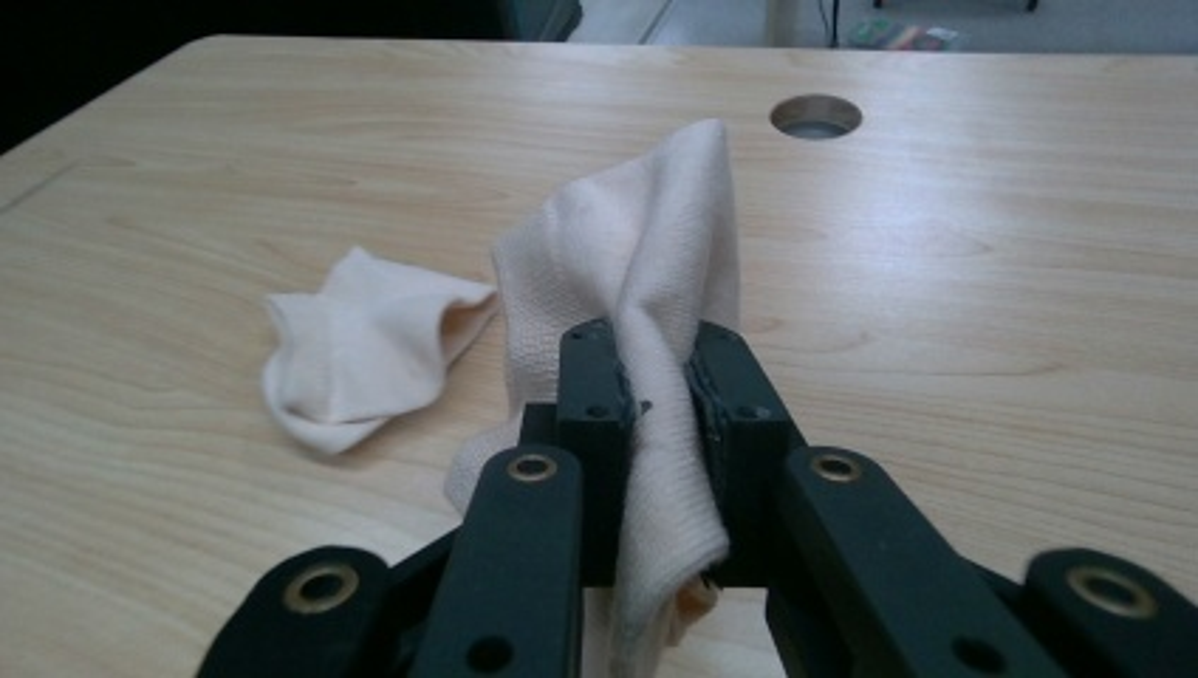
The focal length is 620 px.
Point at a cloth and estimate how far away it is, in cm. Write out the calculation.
Position in the image: (377, 331)
Edges: (266, 396), (471, 282)
Span in pixels = sqrt((471 - 266)**2 + (396 - 282)**2) = 235 px
True span ~ 9.1 cm
Depth = focal length * true span / span in pixels = 620 * 9.1 / 235 = 24.0 cm
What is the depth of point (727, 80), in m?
0.38
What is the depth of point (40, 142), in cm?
44.8
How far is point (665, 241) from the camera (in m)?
0.10
